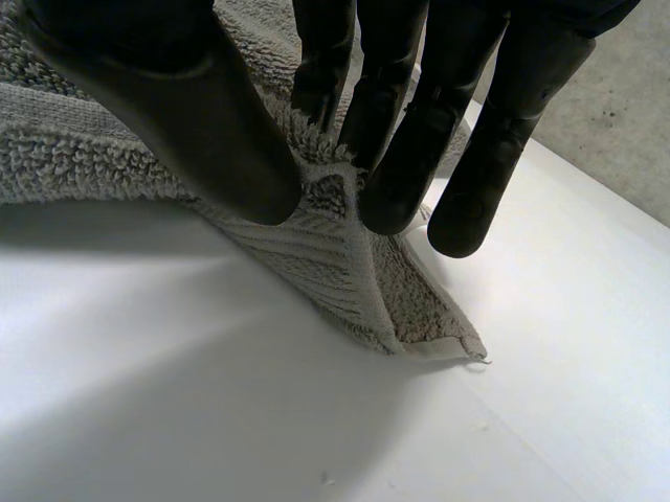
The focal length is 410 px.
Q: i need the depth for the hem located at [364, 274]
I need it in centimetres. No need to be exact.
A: Approximately 13cm.
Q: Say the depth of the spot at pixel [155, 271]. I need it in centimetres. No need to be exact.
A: Its depth is about 13cm.
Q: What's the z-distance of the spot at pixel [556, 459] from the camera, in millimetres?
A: Depth: 135mm.
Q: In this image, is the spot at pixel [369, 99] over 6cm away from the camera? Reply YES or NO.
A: YES
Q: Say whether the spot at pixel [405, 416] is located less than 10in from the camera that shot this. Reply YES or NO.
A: YES
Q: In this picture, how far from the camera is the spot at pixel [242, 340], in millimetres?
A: I'd estimate 122mm.
